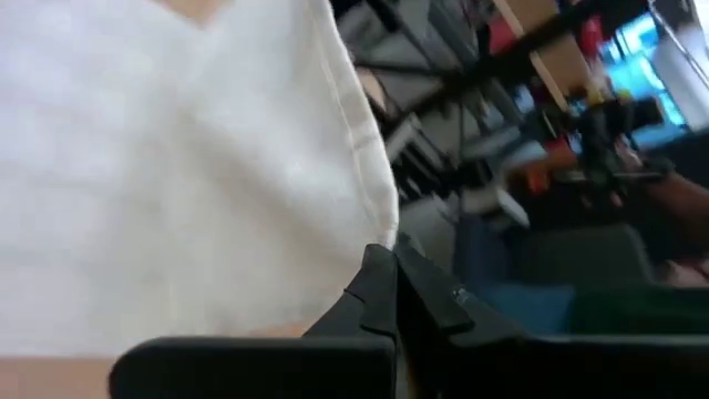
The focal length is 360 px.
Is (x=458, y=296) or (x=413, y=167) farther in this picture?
(x=413, y=167)

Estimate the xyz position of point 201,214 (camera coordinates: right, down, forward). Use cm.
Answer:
(-19.4, 1.4, 44.3)

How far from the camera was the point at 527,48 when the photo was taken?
1.985 ft

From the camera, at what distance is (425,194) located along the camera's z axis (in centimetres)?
93.3

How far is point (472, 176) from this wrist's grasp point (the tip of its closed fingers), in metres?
0.819

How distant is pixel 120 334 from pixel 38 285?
84mm

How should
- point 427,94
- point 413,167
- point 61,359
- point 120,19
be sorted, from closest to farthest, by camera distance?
point 61,359 → point 120,19 → point 427,94 → point 413,167

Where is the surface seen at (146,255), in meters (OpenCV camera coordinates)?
(-0.234, 0.058, 0.395)

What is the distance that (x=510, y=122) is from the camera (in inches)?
99.52

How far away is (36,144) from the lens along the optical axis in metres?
0.353

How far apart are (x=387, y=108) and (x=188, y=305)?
60.9cm

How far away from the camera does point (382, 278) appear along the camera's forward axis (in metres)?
0.079

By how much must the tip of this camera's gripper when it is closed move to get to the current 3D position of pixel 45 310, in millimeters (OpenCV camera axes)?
(-291, 78, 211)

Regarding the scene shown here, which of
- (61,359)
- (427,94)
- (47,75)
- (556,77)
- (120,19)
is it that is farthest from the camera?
(556,77)

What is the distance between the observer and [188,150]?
1.524 feet

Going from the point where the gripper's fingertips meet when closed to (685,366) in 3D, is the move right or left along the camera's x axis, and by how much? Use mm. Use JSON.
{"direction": "right", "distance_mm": 22}

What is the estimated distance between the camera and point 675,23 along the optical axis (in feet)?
11.835

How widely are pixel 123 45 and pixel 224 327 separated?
37.4cm

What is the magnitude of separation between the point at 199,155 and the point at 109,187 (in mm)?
110

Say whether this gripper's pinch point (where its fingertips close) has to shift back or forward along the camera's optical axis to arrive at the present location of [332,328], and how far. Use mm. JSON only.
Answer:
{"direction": "back", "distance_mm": 49}

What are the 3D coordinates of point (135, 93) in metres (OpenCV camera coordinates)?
(-0.277, -0.136, 0.444)

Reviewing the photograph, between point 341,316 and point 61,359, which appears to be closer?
point 341,316

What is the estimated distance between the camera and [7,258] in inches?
12.32

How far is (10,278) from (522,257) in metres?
1.939

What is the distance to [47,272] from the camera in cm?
32.9

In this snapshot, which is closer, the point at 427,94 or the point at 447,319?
the point at 447,319

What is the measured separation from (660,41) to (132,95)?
494.2cm
